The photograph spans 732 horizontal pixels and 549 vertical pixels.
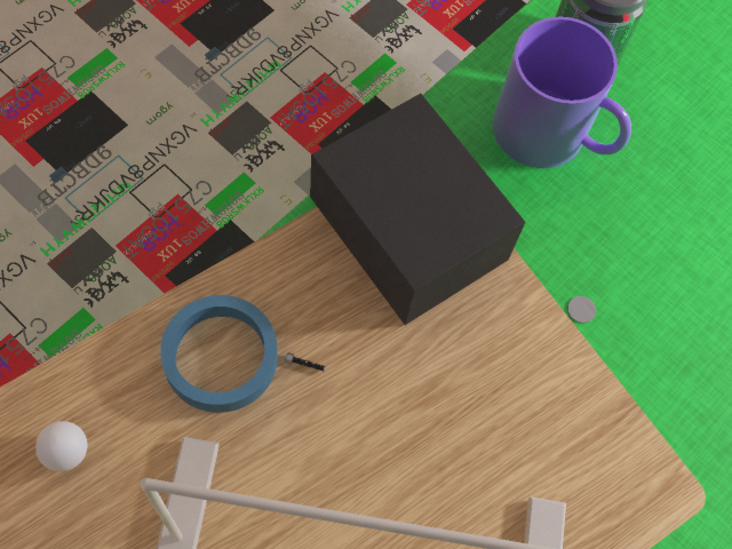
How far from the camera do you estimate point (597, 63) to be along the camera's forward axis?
94.7 cm

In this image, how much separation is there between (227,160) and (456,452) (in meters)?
0.936

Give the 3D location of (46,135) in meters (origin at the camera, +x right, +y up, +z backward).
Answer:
(-0.517, 0.225, -1.698)

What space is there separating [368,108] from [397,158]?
878mm

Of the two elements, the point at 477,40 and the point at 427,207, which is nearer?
the point at 427,207

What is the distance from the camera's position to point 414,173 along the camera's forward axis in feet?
2.928

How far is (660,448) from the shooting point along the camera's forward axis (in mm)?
891

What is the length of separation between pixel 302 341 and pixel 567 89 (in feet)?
1.174

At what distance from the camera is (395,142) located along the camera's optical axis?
903mm

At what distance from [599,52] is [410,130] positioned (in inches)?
7.39

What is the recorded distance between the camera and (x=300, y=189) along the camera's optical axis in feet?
5.536

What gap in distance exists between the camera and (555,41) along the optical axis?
956 mm

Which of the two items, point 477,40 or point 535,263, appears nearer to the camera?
point 535,263

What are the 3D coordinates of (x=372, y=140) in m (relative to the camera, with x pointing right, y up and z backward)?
(0.005, 0.116, -0.903)

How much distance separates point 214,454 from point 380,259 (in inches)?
8.31

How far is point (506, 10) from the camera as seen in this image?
1855 millimetres

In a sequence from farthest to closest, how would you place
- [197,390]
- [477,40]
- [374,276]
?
1. [477,40]
2. [374,276]
3. [197,390]

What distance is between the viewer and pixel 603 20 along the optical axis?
93.5 cm

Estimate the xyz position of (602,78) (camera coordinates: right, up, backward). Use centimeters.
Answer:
(21.3, 17.7, -94.6)

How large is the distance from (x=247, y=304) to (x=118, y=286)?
0.759 metres

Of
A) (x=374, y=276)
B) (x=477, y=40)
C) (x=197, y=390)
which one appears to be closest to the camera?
(x=197, y=390)

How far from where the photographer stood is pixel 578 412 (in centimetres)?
89.9

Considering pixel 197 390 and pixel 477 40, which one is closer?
pixel 197 390
